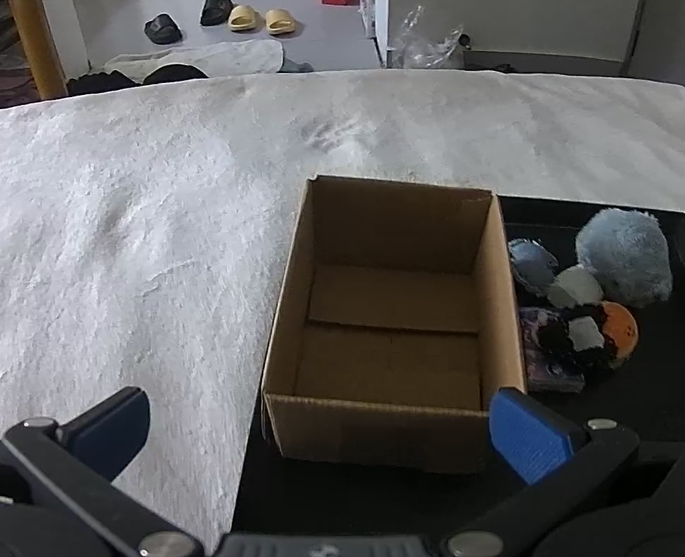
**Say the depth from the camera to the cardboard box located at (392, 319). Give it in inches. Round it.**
~16 inches

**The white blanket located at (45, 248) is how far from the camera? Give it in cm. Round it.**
~48 centimetres

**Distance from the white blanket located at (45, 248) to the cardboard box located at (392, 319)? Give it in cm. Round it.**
~36 centimetres

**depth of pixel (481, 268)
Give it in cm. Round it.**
~39 centimetres

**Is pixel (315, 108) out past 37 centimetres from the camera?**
Yes

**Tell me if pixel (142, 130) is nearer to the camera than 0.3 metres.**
No

